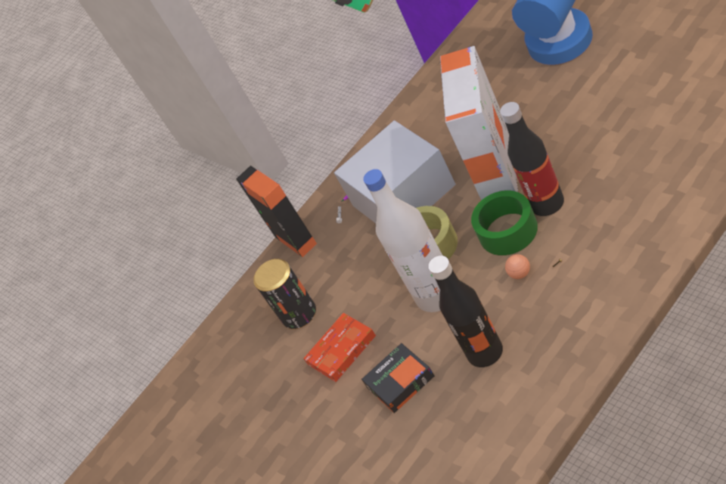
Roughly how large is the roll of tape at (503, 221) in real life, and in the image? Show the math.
True size ≈ 11.1 cm
Edges: (490, 194), (519, 251)
Size in pixels = √((519 − 490)² + (251 − 194)²) = 64 px
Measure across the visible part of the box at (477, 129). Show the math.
True size ≈ 24.5 cm
Edges: (451, 53), (499, 191)
Size in pixels = √((499 − 451)² + (191 − 53)²) = 146 px
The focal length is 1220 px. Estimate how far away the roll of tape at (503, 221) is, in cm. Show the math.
Depth = focal length × true size ÷ size in pixels = 1220 × 11.1 ÷ 64 = 211.6 cm
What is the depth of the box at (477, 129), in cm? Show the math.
Depth = focal length × true size ÷ size in pixels = 1220 × 24.5 ÷ 146 = 204.7 cm
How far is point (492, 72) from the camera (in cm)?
231.4
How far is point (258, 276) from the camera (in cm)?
203.1
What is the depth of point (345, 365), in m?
1.990
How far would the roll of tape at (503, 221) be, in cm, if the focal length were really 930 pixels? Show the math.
Depth = focal length × true size ÷ size in pixels = 930 × 11.1 ÷ 64 = 161.3 cm
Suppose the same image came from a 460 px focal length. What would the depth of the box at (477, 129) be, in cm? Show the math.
Depth = focal length × true size ÷ size in pixels = 460 × 24.5 ÷ 146 = 77.2 cm
